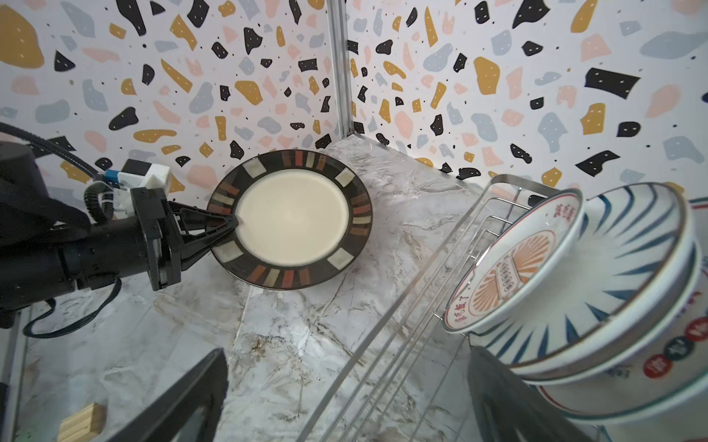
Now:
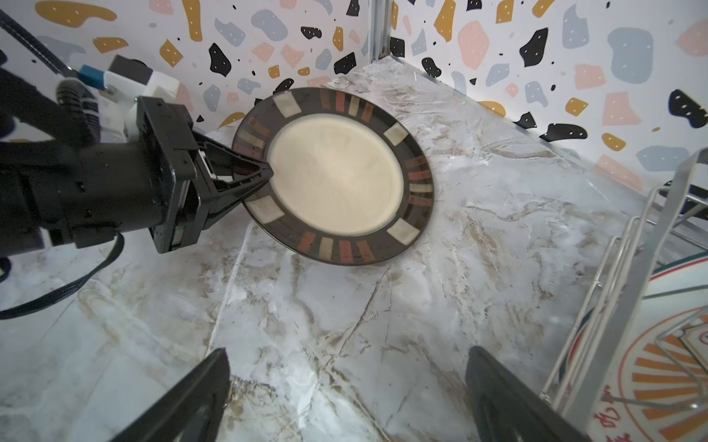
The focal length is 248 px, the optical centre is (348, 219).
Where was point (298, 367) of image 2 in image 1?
[297, 325]
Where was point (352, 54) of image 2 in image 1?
[327, 135]
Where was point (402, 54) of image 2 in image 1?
[362, 132]
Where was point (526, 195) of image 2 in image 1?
[441, 214]
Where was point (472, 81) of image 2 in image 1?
[409, 146]
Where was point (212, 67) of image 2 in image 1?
[231, 155]
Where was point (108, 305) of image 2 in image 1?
[174, 306]
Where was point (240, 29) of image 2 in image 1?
[250, 130]
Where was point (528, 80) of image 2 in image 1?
[439, 143]
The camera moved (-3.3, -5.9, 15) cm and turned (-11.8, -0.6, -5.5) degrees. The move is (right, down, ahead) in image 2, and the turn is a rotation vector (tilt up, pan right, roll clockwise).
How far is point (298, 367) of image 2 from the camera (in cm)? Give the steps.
Same point in image 1: (297, 325)
Lens distortion: small, but non-square pixels can throw off triangulation
Depth by eye: about 20.3 cm
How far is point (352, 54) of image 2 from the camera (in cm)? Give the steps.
Same point in image 1: (327, 135)
Lens distortion: small, but non-square pixels can throw off triangulation
Depth by eye: about 52.9 cm
